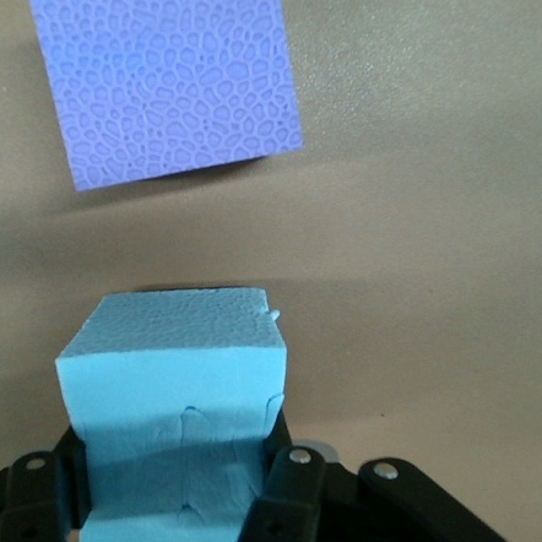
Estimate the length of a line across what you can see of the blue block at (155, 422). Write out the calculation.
Physical span ~ 5.3 cm
Edges: (73, 427), (276, 417)
Span in the image = sqrt((276 - 73)**2 + (427 - 417)**2) = 203 px
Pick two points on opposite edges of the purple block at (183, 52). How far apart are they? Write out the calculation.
Physical span ~ 5.9 cm
Edges: (49, 78), (285, 34)
Span in the image = sqrt((285 - 49)**2 + (78 - 34)**2) = 240 px
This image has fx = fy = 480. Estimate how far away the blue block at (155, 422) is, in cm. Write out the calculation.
Distance = focal length * physical span / span in the image = 480 * 5.3 / 203 = 12.5 cm
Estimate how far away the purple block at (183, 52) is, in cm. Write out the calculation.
Distance = focal length * physical span / span in the image = 480 * 5.9 / 240 = 11.8 cm
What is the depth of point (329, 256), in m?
0.185
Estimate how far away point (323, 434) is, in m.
0.201
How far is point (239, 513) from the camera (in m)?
0.130
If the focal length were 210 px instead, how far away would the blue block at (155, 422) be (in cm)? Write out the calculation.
Distance = focal length * physical span / span in the image = 210 * 5.3 / 203 = 5.5 cm
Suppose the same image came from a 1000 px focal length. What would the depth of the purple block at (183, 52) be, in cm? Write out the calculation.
Distance = focal length * physical span / span in the image = 1000 * 5.9 / 240 = 24.6 cm
